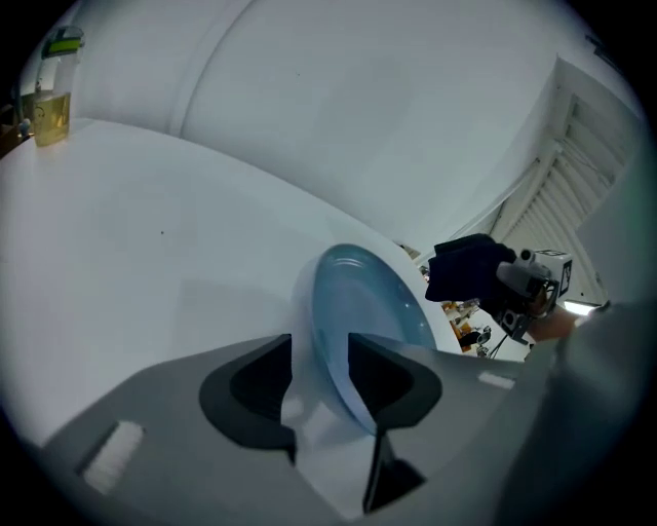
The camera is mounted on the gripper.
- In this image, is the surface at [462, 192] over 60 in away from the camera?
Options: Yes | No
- No
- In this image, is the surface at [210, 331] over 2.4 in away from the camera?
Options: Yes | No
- Yes
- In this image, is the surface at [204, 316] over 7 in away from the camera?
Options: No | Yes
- No
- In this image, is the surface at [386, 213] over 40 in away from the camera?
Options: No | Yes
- No
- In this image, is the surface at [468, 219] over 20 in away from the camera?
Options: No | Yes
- Yes
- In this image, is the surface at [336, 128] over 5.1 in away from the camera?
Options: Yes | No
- Yes
